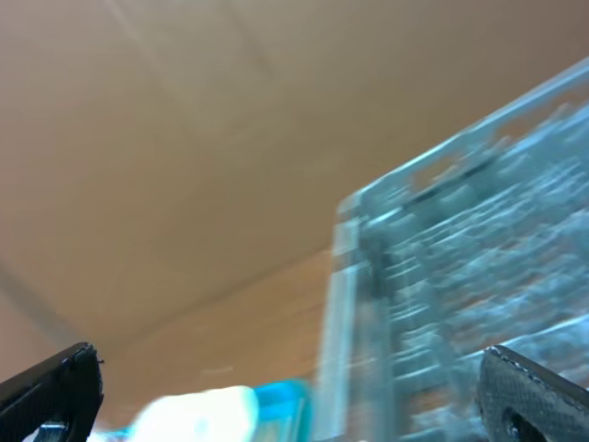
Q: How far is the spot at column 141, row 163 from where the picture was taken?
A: It's roughly 67.6 cm from the lens.
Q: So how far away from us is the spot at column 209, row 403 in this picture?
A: That's 37.3 cm.
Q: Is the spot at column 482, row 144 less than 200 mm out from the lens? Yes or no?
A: no
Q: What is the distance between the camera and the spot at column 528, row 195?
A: Estimated at 41.8 cm.
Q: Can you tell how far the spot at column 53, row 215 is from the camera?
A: I'd say 77.6 cm.
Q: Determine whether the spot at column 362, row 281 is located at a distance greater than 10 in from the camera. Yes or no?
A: yes
